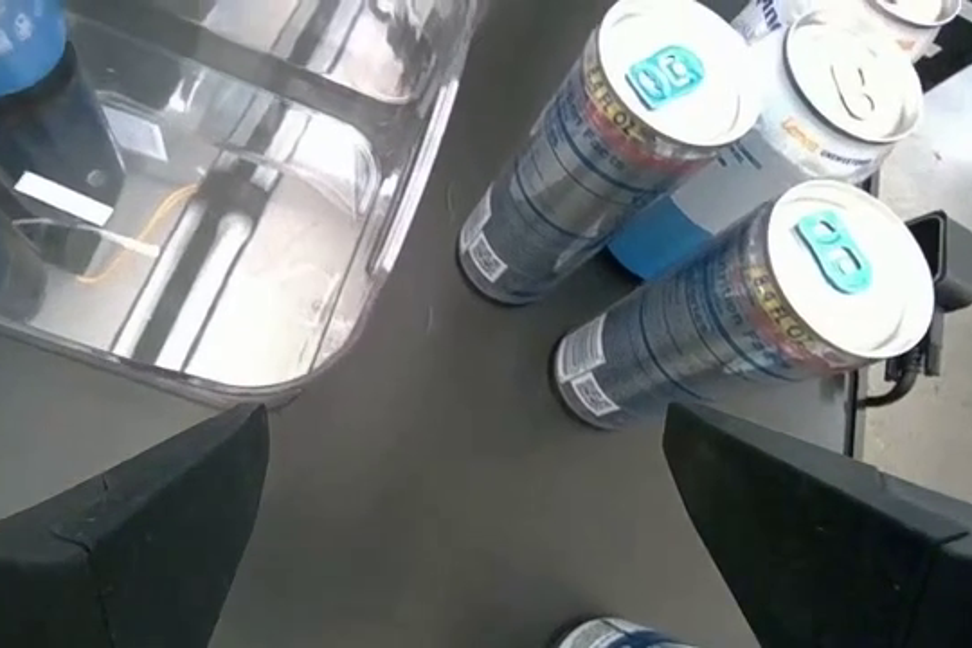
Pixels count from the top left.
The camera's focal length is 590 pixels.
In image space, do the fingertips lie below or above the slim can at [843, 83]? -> below
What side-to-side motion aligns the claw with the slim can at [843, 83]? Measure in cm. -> right by 13.2
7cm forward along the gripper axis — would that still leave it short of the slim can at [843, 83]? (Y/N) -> Y
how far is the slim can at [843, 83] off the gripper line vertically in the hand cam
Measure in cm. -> up by 6.7
